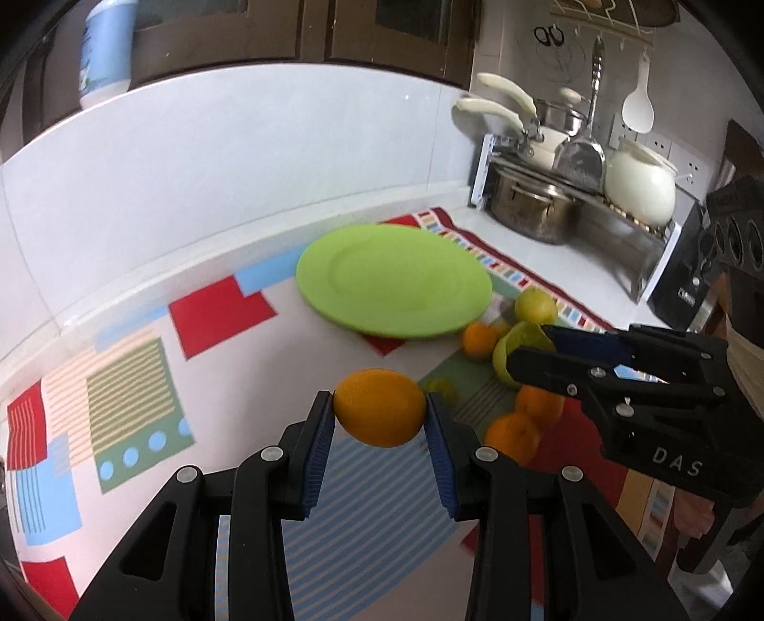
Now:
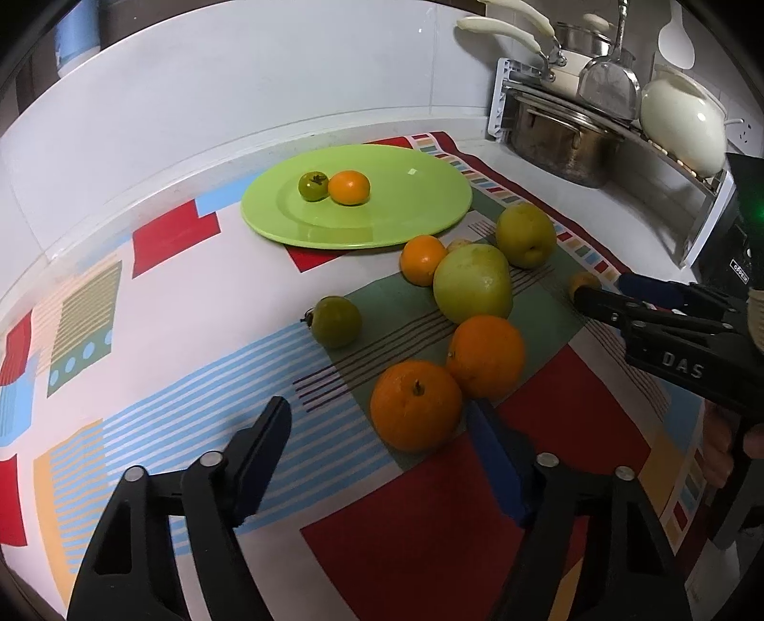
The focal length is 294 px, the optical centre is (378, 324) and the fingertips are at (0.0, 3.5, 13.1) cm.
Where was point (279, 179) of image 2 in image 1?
[322, 259]
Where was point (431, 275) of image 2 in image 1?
[491, 353]
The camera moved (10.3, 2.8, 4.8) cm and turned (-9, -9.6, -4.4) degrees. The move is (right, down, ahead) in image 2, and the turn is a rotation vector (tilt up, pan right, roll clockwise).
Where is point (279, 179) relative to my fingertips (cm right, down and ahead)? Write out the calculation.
Same point in image 1: (322, 259)
Lens distortion: too large to triangulate
Depth by eye ≈ 27.5 cm
Right of the camera ≈ -10.6 cm
Down from the camera ≈ -15.5 cm
From the fingertips = (right, down, depth) - fingertips = (-10.6, -15.5, 27.5) - (0.0, 3.5, 13.1) = (-10.6, -19.0, 14.4) cm
Is that point where the fingertips would close? no
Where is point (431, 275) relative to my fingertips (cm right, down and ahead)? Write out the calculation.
Same point in image 1: (491, 353)
Lens distortion: small
Without the rotation = (491, 353) rotated by (9, 9.6, 4.4) degrees = (550, 318)
Disparity in x = 550 - 431 = 119 px
Pixels from centre = 550 - 378 = 172 px
Depth = (focal length · move right - pixels from centre · move ahead) / disparity = (294 · 10.3 - 172 · 4.8) / 119 = (3028.2 - 825.6) / 119 = 2202.6 / 119 = 18.5 cm
Right of the camera = (x - centre x) · depth / focal length = (431 - 378) · 18.5 / 294 = 3.3 cm
Down from the camera = (y - centre y) · depth / focal length = (275 - 324) · 18.5 / 294 = -3.1 cm
From the fingertips = (right, down, depth) - fingertips = (3.3, -3.1, 18.5) - (0.0, 3.5, 13.1) = (3.3, -6.6, 5.4) cm
Is that point where the fingertips would close? no
